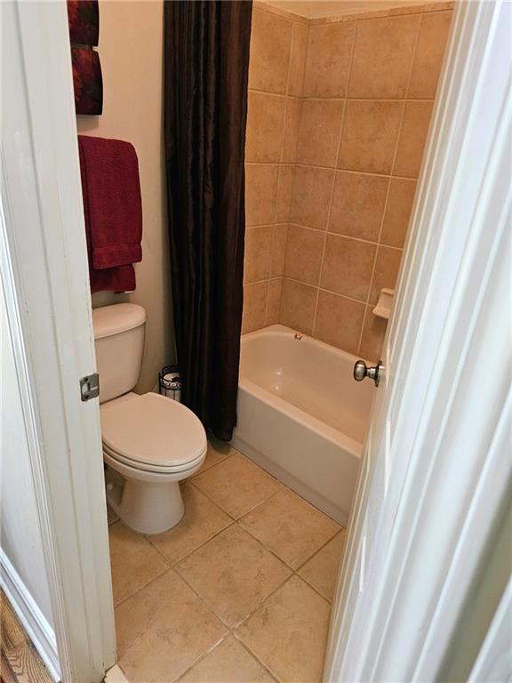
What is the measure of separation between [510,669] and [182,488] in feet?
5.61

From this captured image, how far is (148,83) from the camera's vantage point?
175 centimetres

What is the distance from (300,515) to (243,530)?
26 centimetres

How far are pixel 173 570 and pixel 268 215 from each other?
1.69 metres

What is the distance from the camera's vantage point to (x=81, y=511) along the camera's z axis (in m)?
1.02

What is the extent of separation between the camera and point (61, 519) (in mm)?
988

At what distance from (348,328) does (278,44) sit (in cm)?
138

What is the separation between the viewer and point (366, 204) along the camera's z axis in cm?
218

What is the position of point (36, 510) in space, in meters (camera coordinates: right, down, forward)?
(-0.49, 0.38, 1.03)

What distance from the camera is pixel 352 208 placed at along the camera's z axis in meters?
2.24

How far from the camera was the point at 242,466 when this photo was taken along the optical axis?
7.09ft

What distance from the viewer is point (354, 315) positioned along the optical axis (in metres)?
2.37

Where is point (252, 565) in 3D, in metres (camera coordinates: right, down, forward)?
(-0.01, 0.81, 1.66)

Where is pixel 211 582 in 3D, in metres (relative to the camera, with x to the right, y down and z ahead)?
(-0.16, 0.84, 1.58)

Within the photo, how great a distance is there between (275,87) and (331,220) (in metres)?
0.67

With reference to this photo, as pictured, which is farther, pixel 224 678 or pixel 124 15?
pixel 124 15

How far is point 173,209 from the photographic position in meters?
1.91

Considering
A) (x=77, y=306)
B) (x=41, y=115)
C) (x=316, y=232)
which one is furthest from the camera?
(x=316, y=232)

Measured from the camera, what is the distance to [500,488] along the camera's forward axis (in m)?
0.42

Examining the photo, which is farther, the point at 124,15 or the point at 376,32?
the point at 376,32

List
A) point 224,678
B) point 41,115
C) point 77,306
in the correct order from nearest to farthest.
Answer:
point 41,115 → point 77,306 → point 224,678

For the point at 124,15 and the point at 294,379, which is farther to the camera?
the point at 294,379

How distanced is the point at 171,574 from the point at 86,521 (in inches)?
27.6
